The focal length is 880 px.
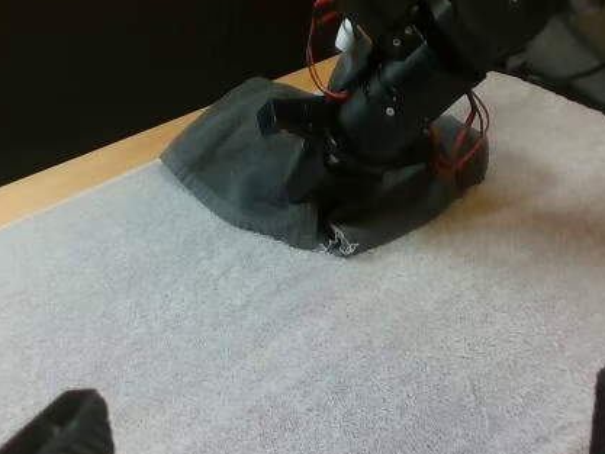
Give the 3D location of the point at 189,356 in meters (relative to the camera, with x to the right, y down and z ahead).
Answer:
(-0.070, 0.080, 0.550)

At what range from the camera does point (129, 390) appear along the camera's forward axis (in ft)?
1.721

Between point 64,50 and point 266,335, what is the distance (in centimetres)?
39.8

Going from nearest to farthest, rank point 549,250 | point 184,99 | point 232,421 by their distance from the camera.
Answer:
1. point 232,421
2. point 549,250
3. point 184,99

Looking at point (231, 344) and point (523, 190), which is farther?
point (523, 190)

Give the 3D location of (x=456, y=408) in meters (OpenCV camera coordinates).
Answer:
(0.090, 0.106, 0.520)

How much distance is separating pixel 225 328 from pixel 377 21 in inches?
8.51

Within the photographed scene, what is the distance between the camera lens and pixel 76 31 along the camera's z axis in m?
0.824

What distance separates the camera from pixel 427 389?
53.2 centimetres

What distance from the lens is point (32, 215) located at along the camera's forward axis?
0.666 meters

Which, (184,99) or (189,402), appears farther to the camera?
(184,99)

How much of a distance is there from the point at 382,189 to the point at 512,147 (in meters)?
0.163

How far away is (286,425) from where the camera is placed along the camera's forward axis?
0.506m

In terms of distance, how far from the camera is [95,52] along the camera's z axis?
842mm

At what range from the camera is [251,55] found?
0.966 meters

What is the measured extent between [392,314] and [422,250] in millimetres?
77

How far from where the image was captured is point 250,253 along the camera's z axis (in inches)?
25.18

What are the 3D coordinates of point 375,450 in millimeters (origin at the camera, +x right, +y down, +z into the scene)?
(40, 124, 493)

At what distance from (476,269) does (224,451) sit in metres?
0.245

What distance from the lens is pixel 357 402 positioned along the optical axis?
52.3 centimetres

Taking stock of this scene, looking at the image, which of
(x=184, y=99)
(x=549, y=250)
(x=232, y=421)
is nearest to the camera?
(x=232, y=421)

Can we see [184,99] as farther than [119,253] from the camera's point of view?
Yes

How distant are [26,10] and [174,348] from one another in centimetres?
39.1
